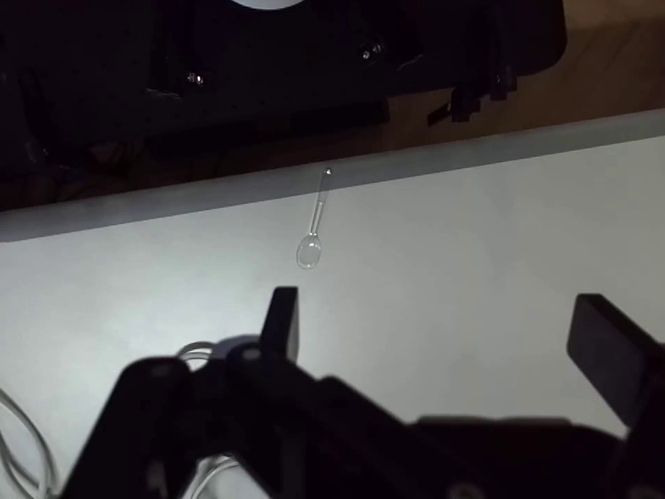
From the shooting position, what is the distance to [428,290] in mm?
630

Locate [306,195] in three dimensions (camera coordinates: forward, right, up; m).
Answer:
(0.603, -0.031, 0.064)

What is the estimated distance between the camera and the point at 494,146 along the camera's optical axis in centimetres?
62.3

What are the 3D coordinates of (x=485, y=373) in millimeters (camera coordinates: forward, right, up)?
(648, 196, -159)

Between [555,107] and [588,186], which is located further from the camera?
[555,107]

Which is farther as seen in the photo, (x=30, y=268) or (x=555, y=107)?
(x=555, y=107)

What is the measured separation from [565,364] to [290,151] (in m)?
0.815

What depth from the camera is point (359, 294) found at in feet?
2.036

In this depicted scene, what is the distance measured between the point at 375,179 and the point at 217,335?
10.41 inches

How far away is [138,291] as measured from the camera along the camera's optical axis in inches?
23.31

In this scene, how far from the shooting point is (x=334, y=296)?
0.617m

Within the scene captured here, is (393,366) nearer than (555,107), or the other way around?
(393,366)

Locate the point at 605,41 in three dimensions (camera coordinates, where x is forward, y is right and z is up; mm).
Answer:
(1367, 739, 565)

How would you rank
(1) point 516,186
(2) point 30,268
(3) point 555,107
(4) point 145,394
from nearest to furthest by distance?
(4) point 145,394 → (2) point 30,268 → (1) point 516,186 → (3) point 555,107

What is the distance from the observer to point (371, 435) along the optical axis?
83mm

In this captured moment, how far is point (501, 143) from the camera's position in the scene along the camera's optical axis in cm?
62.3

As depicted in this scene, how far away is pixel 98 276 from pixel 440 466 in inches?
23.04

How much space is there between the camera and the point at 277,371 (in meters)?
0.110

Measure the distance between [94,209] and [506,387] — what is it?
54.8cm

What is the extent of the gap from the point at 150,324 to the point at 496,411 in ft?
1.463

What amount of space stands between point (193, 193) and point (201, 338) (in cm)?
17.1

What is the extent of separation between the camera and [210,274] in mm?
599

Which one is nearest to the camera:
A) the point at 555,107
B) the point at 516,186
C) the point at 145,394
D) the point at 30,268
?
the point at 145,394
